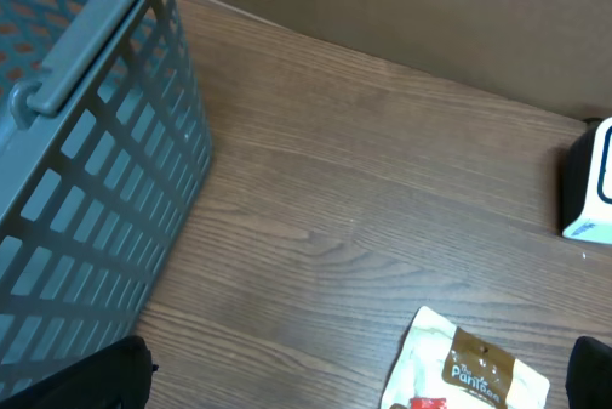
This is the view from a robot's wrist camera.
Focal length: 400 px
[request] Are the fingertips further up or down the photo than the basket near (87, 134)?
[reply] down
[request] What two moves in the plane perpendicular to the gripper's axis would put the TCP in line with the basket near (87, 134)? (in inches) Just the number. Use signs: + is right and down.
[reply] (-5.6, -0.8)
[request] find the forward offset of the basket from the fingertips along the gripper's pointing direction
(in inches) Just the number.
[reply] 5.4
